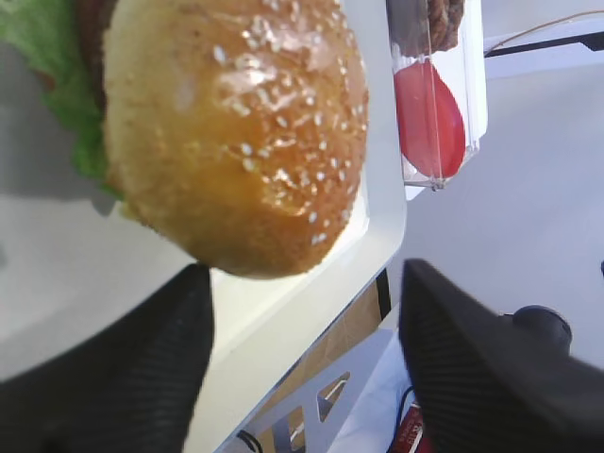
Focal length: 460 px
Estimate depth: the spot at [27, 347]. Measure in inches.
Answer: 5.0 inches
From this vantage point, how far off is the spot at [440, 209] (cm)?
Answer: 173.7 centimetres
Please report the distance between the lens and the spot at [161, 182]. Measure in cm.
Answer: 9.6 centimetres
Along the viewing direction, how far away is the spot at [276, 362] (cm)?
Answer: 20.2 centimetres
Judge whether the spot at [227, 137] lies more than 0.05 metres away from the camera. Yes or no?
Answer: yes
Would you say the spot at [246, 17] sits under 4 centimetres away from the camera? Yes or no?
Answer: no
